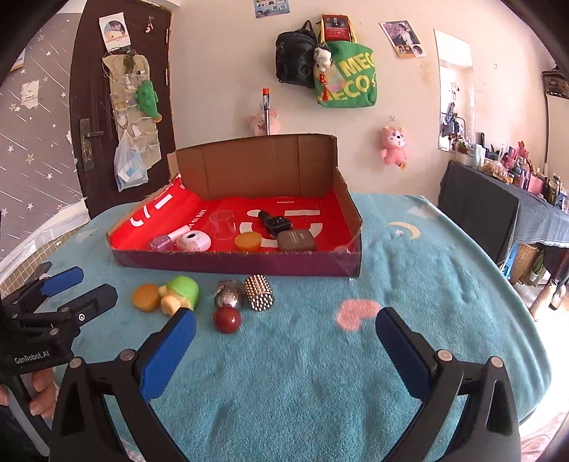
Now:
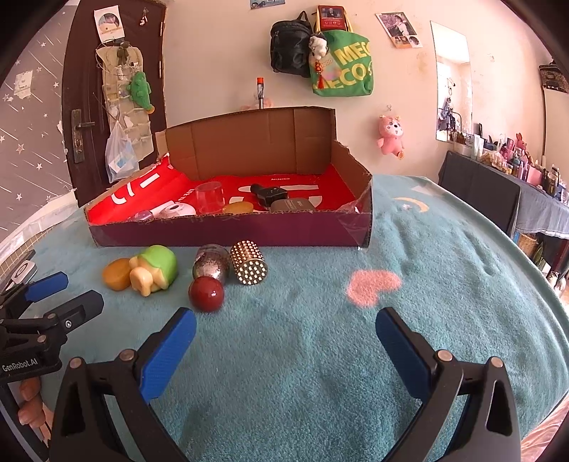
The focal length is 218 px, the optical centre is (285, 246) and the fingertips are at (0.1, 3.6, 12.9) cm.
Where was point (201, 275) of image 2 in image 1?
[222, 305]
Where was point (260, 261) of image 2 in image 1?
[268, 294]
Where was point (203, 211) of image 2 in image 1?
[217, 237]
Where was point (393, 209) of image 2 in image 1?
[386, 237]
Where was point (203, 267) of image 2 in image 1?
[224, 298]
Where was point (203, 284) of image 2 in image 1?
[224, 313]
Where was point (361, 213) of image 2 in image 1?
[352, 253]
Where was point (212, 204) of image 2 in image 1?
[224, 229]
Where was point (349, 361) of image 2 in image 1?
[333, 372]
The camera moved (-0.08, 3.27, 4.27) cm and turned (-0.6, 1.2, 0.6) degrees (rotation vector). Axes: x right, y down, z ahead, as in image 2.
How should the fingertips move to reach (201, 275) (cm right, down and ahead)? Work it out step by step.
Same point in image 1: (222, 305)
Lens distortion: too large to triangulate
Depth ≈ 15.5 cm
Right of the camera ≈ -6.3 cm
Down from the camera ≈ 2.1 cm
Offset = (right, down, depth) − fingertips = (-6.3, 2.1, 15.5) − (0.1, 3.6, 12.9) = (-6.4, -1.5, 2.6) cm
Between the fingers? no
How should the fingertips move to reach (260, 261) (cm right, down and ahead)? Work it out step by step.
Same point in image 1: (268, 294)
Lens distortion: small
With the camera's turn undone = (268, 294) rotated by (0.6, -1.2, -0.6) degrees = (264, 292)
Shift in y = 292 − 261 = 31 px
Pixels from centre = 292 − 246 = 46 px
Depth = (focal length × move down − pixels from centre × move ahead) ÷ shift = (218 × 3.27 − 46 × 4.27) ÷ 31 = (712.86 − 196.42) ÷ 31 = 516.44 ÷ 31 = 16.7 cm
Right of the camera = (x − centre x) × depth ÷ focal length = (260 − 285) × 16.7 ÷ 218 = -1.9 cm
Down from the camera = (y − centre y) × depth ÷ focal length = (261 − 246) × 16.7 ÷ 218 = 1.1 cm
Offset = (right, down, depth) − fingertips = (-1.9, 1.1, 16.7) − (0.1, 3.6, 12.9) = (-2.0, -2.5, 3.8) cm
Between the fingers? no
